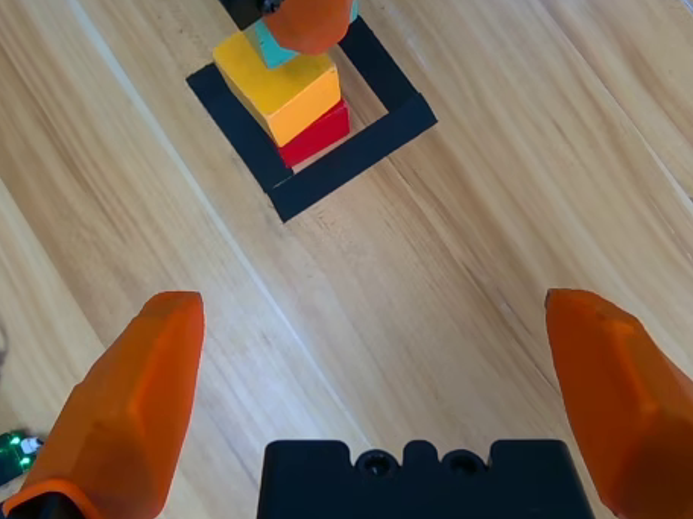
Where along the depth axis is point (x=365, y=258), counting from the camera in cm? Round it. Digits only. 32
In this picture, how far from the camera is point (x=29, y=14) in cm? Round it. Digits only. 35
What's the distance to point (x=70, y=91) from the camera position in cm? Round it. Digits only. 34
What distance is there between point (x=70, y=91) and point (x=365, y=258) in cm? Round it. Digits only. 20
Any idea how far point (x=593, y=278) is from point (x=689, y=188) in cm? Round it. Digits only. 7
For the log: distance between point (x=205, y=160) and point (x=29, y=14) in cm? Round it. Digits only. 14
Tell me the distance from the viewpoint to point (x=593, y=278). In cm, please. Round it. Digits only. 32
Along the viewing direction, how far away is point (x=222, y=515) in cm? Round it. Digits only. 31
